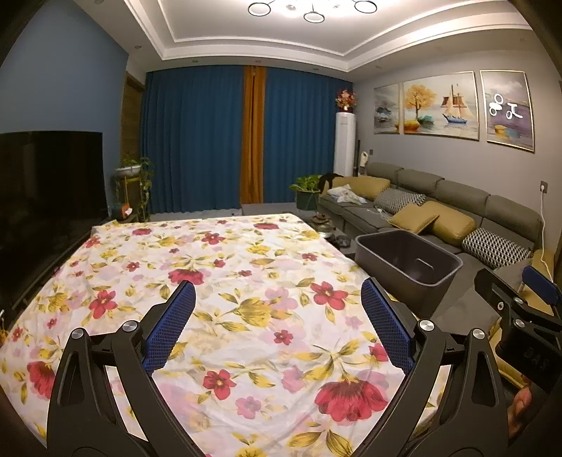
| lens-to-floral cloth at pixel column 228, row 266 distance (m) | 0.5 |
| lens-to-spot at pixel column 148, row 127 distance (m) | 2.7 |
| lens-to-spot at pixel column 292, row 262 distance (m) | 0.5 |
| lens-to-spot at pixel column 169, row 139 distance (m) | 2.8 |
| lens-to-spot at pixel column 223, row 165 distance (m) | 3.2 |
